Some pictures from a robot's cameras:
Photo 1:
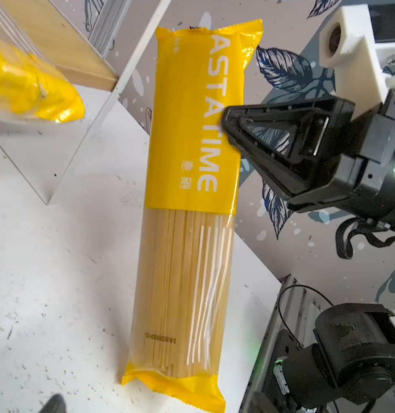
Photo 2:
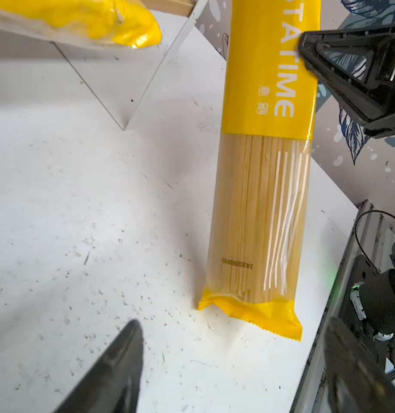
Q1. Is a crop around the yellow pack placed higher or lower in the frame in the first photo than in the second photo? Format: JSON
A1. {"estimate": "lower"}

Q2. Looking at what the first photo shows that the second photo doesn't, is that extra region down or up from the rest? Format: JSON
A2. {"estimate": "up"}

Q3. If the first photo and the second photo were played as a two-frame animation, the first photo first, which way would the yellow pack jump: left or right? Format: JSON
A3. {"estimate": "right"}

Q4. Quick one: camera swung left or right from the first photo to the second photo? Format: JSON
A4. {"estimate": "left"}

